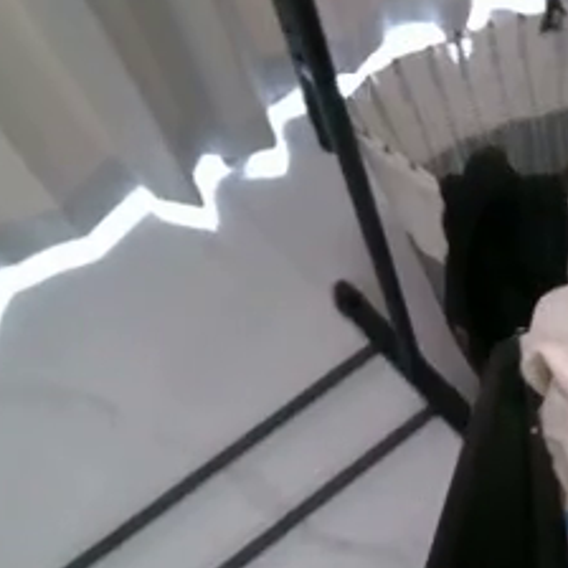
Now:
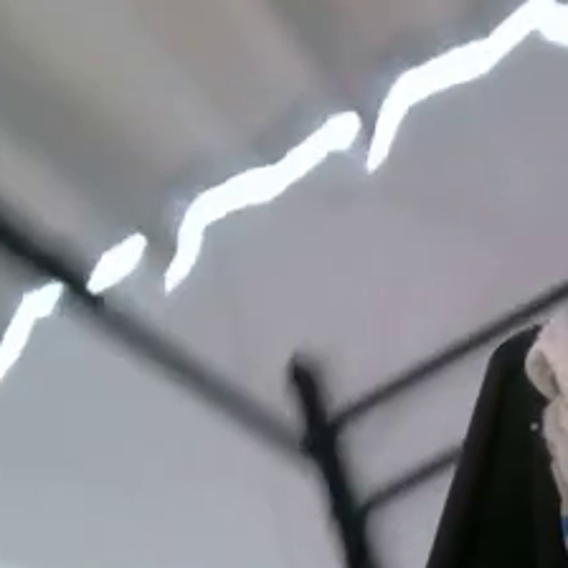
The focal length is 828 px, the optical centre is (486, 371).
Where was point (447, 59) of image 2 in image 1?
[47, 256]
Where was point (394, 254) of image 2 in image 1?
[6, 460]
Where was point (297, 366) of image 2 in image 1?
out of view
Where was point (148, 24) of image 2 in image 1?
out of view
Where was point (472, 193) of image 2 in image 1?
[90, 387]
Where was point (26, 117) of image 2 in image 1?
out of view
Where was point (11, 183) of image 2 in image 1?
out of view
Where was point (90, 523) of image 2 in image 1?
out of view
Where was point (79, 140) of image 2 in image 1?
out of view
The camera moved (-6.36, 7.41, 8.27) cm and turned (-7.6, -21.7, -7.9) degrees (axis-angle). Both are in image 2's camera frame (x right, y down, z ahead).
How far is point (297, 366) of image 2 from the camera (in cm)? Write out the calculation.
In image 1: out of view, so can't triangulate
Depth by eye: about 119.1 cm
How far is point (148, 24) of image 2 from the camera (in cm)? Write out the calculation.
In image 1: out of view, so can't triangulate
Depth by eye: about 109.4 cm
